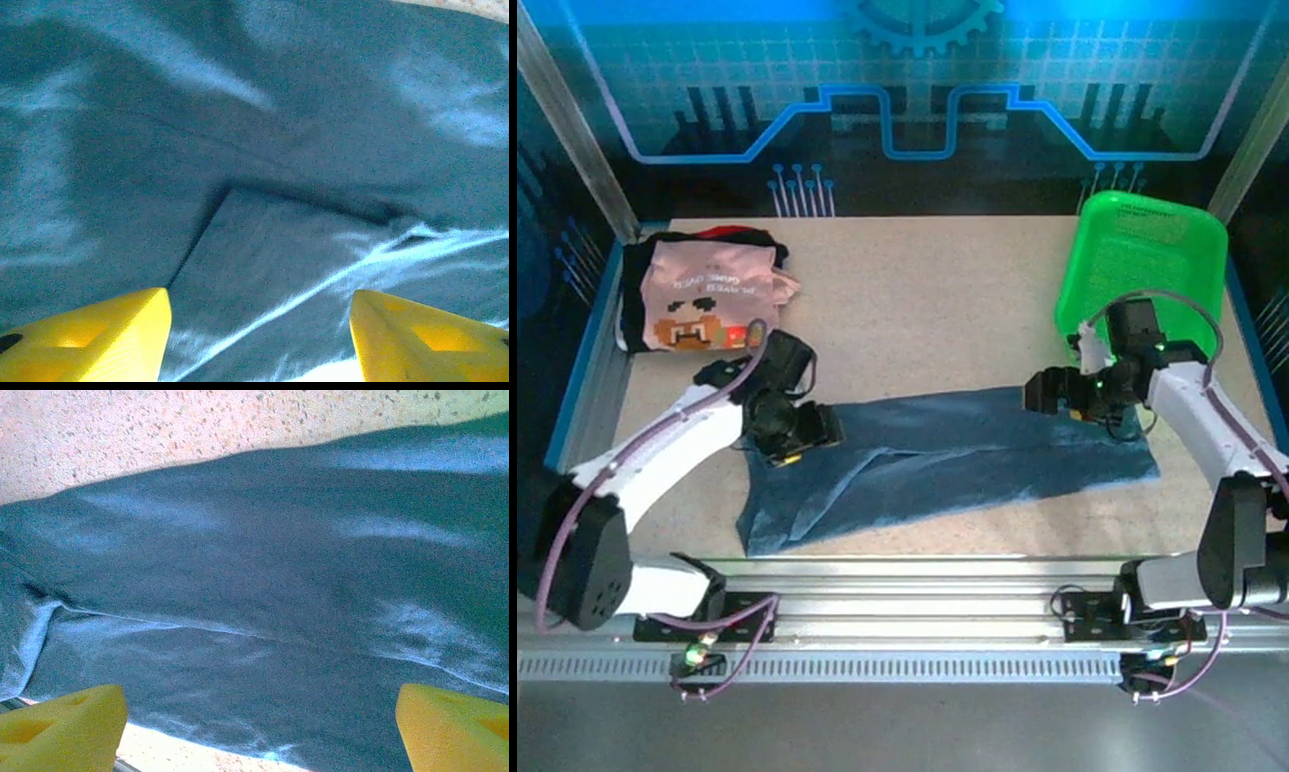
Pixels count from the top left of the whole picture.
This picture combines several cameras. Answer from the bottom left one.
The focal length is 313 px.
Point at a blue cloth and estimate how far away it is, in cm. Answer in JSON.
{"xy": [263, 573], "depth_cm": 20.0}
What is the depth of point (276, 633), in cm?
20.1
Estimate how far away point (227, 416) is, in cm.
19.7
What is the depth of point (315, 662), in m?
0.19
